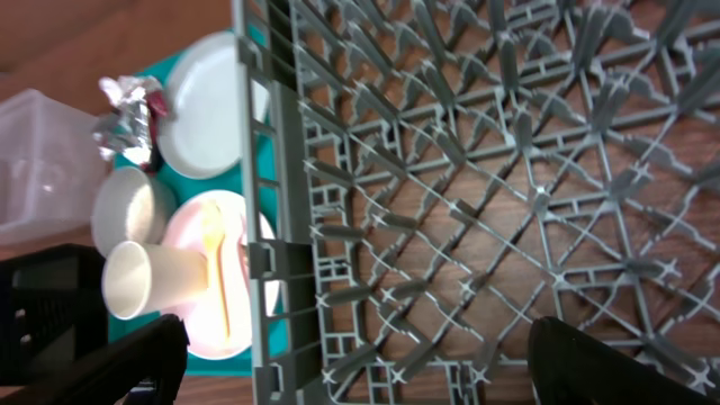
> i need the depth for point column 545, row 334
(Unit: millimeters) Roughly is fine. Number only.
87
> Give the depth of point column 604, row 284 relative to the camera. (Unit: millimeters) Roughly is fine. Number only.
258
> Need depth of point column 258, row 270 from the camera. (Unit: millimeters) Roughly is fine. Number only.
297
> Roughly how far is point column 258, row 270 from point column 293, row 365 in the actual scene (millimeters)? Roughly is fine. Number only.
86
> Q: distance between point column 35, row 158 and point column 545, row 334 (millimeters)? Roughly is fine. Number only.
594
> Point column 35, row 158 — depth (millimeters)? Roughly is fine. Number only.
460
